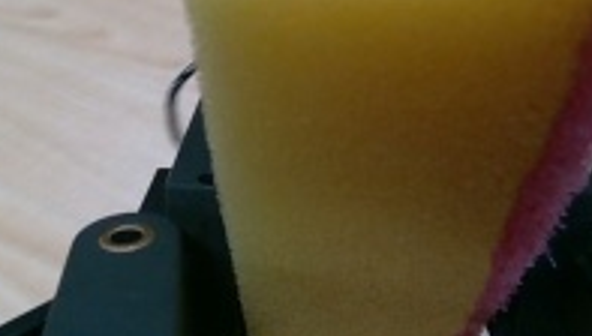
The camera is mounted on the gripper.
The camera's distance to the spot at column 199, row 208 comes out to 78 mm.
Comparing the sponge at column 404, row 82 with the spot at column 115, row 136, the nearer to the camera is the sponge at column 404, row 82.
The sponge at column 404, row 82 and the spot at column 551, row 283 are 51 mm apart.
